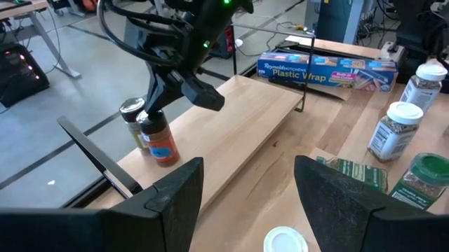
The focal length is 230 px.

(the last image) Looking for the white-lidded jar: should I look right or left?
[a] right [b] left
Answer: a
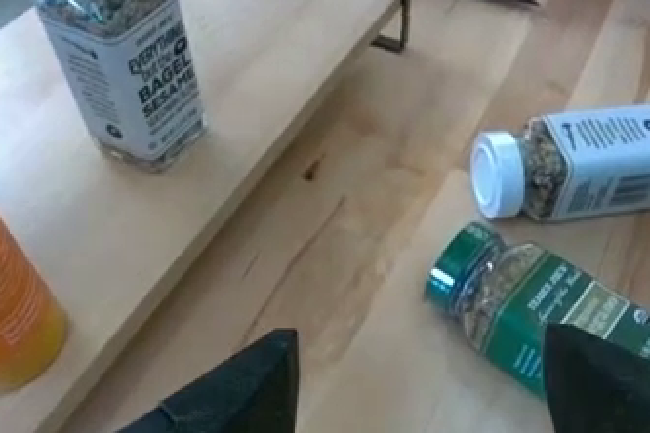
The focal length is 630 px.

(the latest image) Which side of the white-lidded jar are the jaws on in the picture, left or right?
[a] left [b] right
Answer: b
